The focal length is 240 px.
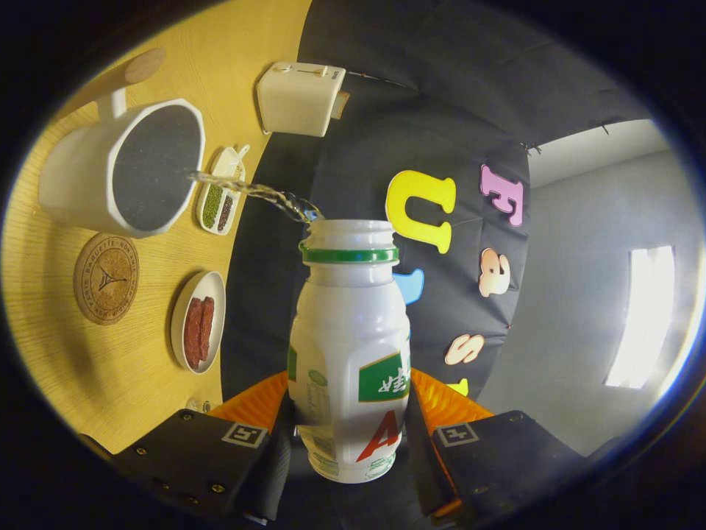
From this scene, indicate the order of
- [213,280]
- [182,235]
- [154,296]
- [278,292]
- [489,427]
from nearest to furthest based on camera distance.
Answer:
1. [489,427]
2. [154,296]
3. [182,235]
4. [213,280]
5. [278,292]

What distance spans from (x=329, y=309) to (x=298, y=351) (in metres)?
0.026

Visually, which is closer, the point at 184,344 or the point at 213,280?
the point at 184,344

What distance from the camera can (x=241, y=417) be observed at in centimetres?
7.3

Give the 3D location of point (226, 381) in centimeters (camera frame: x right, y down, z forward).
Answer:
(-44.3, 45.8, 65.7)

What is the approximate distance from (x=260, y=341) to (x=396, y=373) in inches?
28.23

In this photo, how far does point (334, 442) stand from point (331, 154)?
0.853 metres

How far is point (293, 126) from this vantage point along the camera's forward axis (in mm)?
483

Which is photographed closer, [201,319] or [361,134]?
[201,319]

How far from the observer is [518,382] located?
1.056m

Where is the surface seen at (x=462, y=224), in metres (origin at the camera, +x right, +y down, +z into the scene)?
(0.426, -0.183, 0.864)

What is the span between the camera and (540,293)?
117.8cm

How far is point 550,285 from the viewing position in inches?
47.32

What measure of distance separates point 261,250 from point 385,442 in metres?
0.694

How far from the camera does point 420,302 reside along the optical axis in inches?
32.06

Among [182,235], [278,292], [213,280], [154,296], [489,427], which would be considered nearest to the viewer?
[489,427]

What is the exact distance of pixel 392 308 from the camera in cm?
9.2

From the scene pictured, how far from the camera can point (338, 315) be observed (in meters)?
0.085

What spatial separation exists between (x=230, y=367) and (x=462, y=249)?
0.974 meters

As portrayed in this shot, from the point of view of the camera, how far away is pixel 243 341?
2.222 feet

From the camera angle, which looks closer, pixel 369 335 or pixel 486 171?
pixel 369 335

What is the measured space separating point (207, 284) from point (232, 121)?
0.375m

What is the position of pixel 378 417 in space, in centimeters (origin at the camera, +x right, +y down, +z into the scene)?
(1.1, 7.5, 8.3)
